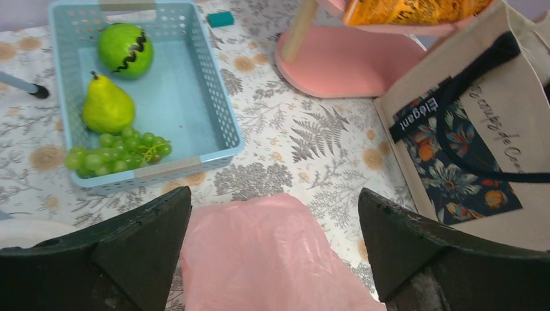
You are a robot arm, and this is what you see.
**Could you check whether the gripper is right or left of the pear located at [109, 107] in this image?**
Right.

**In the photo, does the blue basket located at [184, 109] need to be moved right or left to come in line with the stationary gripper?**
Right.

